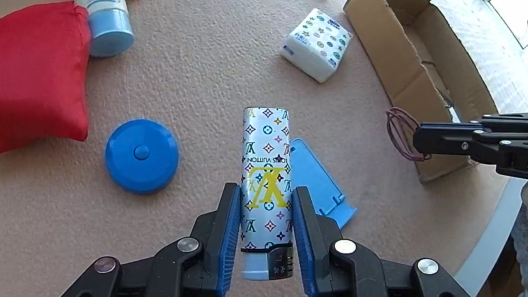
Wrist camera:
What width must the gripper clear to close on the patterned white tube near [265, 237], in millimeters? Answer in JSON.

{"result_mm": 22}

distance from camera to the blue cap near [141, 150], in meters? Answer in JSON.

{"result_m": 0.166}

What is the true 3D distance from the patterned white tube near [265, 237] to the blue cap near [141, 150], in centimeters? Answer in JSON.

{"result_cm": 10.3}

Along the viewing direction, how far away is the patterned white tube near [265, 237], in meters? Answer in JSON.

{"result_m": 0.109}

